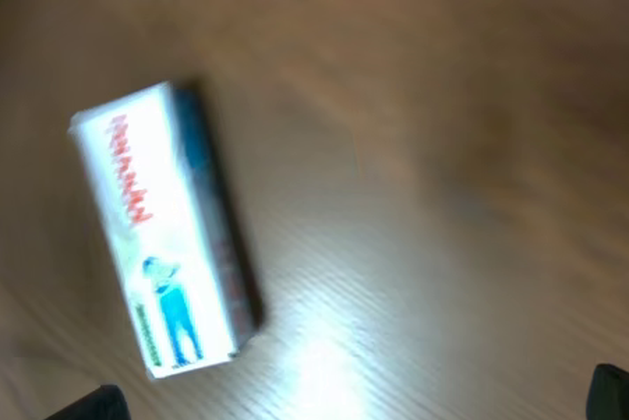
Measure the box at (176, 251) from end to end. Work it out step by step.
True span ≈ 12.0 cm
Endpoints: (126, 96), (212, 363)
Span in the image = sqrt((212 - 126)^2 + (363 - 96)^2) = 281 px
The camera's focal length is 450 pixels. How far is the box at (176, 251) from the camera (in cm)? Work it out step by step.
Distance from the camera = focal length * true span / span in the image = 450 * 12.0 / 281 = 19.2 cm
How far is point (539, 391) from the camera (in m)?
0.190
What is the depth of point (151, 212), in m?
0.195
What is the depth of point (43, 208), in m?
0.244
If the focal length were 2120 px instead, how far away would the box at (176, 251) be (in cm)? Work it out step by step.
Distance from the camera = focal length * true span / span in the image = 2120 * 12.0 / 281 = 90.5 cm
